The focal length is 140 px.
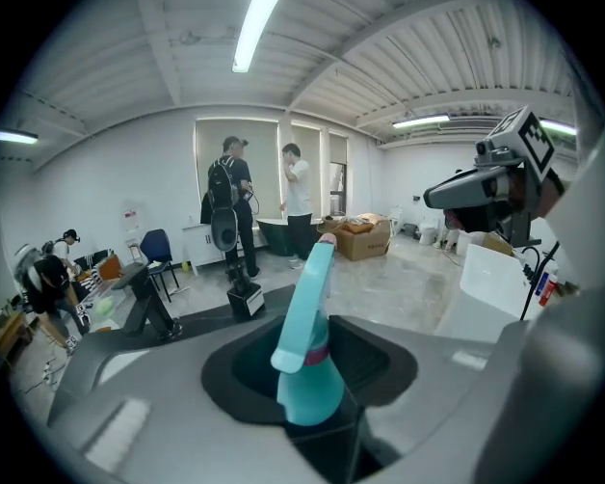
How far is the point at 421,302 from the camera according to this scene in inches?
47.65

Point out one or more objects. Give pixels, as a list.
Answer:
- teal spray bottle [308,375]

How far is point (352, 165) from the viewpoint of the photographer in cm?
328.8

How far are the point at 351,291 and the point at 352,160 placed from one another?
3197 mm

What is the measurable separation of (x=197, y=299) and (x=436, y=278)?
309.3 centimetres

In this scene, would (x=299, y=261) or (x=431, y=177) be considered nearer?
(x=299, y=261)

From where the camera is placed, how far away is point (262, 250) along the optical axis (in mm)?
2787

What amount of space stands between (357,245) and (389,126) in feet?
10.84

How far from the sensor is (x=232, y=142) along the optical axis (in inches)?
51.52

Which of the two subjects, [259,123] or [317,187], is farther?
[317,187]

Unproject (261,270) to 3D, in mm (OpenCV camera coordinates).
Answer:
(-597, 414, 2050)

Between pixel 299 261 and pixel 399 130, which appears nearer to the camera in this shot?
pixel 299 261

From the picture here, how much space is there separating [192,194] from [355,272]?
2809 millimetres

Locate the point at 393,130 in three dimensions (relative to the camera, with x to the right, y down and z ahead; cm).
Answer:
(239.2, -296.8, 290.9)

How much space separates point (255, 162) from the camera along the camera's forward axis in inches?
95.56

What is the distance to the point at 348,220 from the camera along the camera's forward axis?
224.3cm

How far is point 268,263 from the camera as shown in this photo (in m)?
2.25

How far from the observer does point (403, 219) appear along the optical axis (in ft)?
11.69
